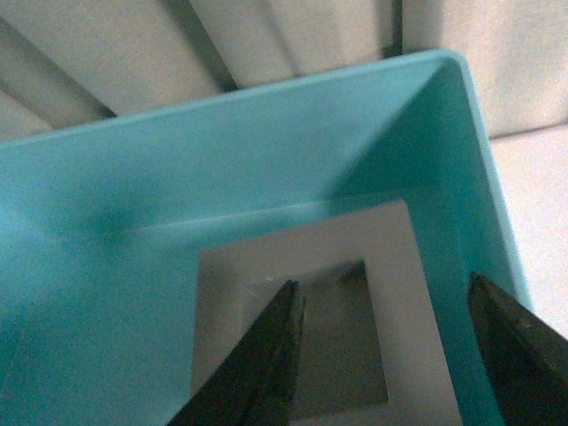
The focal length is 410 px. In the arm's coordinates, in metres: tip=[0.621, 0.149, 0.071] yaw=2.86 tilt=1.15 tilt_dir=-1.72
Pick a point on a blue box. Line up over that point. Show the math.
Blue box: at (114, 203)
Where the gripper would land: (396, 345)
Gap right in the picture: about -0.181 m
Gap up in the picture: about 0.109 m
Picture right, in the arm's axes = (cos(yaw), sin(yaw)) = (cos(2.86), sin(2.86)) = (-0.961, 0.278)
Picture up, in the arm's axes = (-sin(yaw), cos(yaw)) = (-0.278, -0.961)
Move = gap right * picture right + gap up * picture up = -0.181 * (-0.961, 0.278) + 0.109 * (-0.278, -0.961) = (0.144, -0.155) m
New position = tip + move = (0.621, 0.149) + (0.144, -0.155) = (0.765, -0.006) m
Distance to move = sqrt(0.144^2 + (-0.155)^2) = 0.212 m
Already lined up (within 0.02 m)? 0.212 >= 0.02, so no
